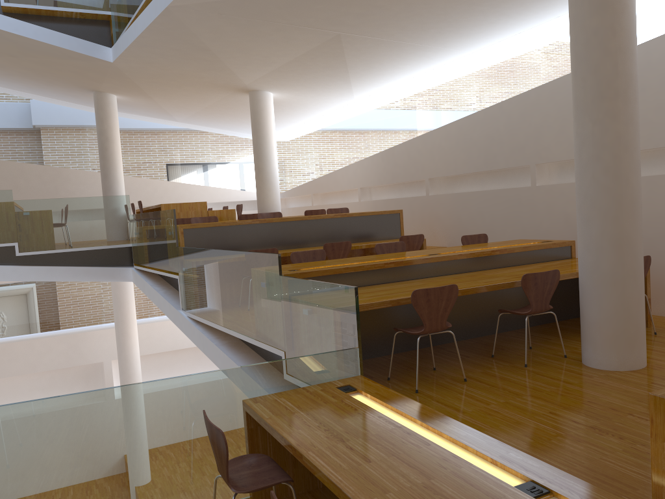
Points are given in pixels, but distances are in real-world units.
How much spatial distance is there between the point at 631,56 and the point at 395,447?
10.3 ft

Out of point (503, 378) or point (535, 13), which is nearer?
point (503, 378)

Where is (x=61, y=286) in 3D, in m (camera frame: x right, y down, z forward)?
(-6.10, 0.82, 12.95)

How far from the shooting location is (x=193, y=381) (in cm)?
319

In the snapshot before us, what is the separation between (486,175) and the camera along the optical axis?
8050 millimetres

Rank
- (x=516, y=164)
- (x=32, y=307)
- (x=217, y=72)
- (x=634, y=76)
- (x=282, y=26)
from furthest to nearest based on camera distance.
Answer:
(x=32, y=307), (x=217, y=72), (x=516, y=164), (x=282, y=26), (x=634, y=76)

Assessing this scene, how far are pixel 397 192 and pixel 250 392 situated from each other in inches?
286

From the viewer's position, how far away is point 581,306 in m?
4.22

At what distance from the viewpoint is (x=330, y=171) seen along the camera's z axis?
12.2 meters

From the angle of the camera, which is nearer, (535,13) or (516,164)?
(535,13)

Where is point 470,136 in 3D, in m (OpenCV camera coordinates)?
(1.91, -1.57, 7.95)

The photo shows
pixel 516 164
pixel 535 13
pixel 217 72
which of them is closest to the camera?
pixel 535 13

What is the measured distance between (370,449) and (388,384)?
5.41 ft

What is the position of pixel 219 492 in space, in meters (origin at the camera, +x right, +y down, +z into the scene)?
(-0.64, 1.38, 3.27)

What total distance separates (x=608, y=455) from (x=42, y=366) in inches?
496

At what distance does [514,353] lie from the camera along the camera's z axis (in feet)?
15.3

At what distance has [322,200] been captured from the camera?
1295cm

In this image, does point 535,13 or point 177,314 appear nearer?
point 535,13

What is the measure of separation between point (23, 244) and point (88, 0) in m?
3.81

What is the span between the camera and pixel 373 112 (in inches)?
412

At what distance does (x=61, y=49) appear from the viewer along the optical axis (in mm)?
8671

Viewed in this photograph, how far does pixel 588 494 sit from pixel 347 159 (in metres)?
9.92

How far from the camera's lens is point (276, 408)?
304 centimetres
